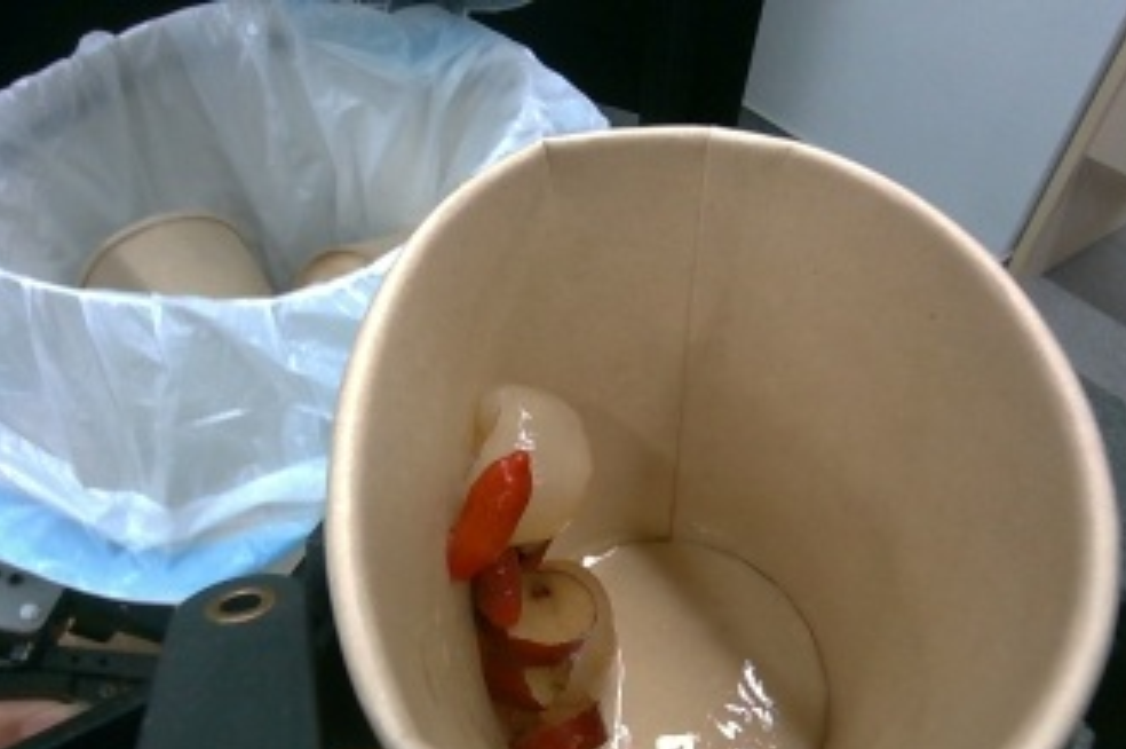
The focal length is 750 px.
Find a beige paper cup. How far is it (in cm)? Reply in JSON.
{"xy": [794, 348], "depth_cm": 12.8}
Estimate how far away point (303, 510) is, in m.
0.223
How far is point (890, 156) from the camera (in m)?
1.615
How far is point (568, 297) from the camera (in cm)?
12.4
